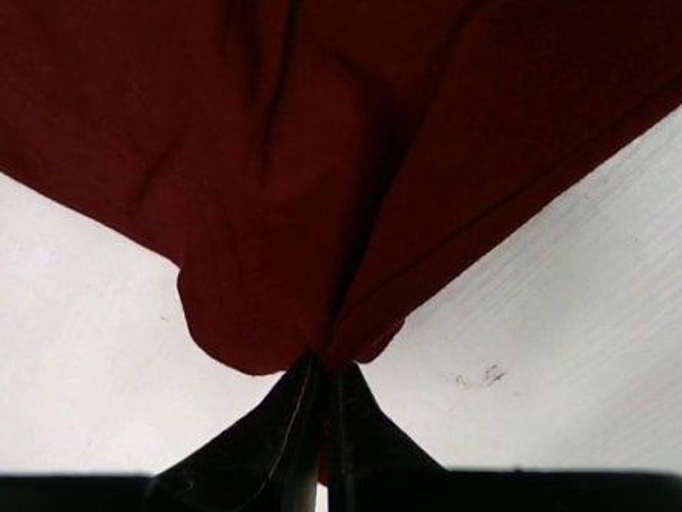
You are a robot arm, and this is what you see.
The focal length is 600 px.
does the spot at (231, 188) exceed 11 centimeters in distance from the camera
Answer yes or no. Yes
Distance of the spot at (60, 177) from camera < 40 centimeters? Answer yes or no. Yes
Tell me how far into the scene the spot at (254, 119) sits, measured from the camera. About 17.1 centimeters from the camera.
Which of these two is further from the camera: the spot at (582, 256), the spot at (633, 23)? the spot at (582, 256)
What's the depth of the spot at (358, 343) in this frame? Roughly 16.8 centimeters from the viewpoint.
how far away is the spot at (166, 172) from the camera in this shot Close to 18.7 centimeters.
